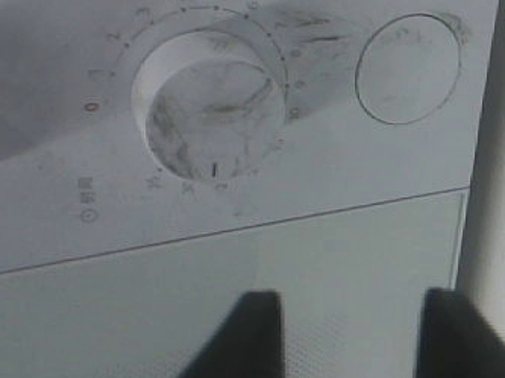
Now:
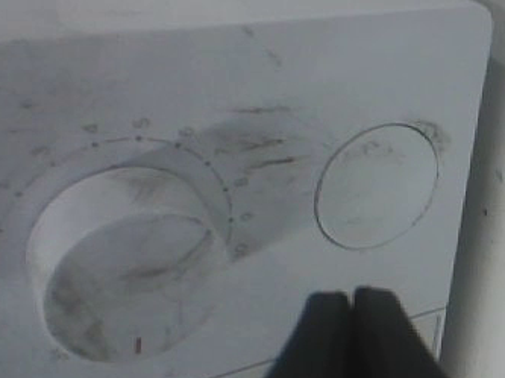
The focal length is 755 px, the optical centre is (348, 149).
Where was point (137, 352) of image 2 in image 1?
[213, 175]
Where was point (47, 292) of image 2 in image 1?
[149, 115]
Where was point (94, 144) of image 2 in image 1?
[183, 10]
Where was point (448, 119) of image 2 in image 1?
[469, 13]
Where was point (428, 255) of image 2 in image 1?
[453, 136]
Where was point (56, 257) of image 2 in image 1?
[155, 89]
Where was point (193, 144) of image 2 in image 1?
[258, 17]
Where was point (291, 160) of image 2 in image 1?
[337, 38]
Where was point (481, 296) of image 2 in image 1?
[502, 184]
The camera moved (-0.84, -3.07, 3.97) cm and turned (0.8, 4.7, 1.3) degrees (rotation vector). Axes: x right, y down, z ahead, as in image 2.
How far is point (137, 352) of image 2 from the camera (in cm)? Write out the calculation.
Same point in image 1: (213, 175)
Lens distortion: small
Corrected for the turn = (213, 175) rotated by (-0.8, -4.7, -1.3) degrees = (149, 190)
Shift in y = 190 - 352 = -162 px
Pixels from centre = 190 - 149 = 41 px
Depth = (focal length * move down - pixels from centre * move ahead) / shift = (755 * (-3.07) - 41 * 3.97) / (-162) = (-2317.85 - 162.77) / (-162) = -2480.62 / (-162) = 15.3 cm
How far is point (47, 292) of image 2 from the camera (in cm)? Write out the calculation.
Same point in image 1: (149, 115)
Lens distortion: small
Corrected for the turn = (149, 115) rotated by (-0.8, -4.7, -1.3) degrees = (81, 130)
Shift in y = 130 - 292 = -162 px
Pixels from centre = 130 - 149 = -19 px
Depth = (focal length * move down - pixels from centre * move ahead) / shift = (755 * (-3.07) - (-19) * 3.97) / (-162) = (-2317.85 - (-75.43)) / (-162) = -2242.42 / (-162) = 13.8 cm
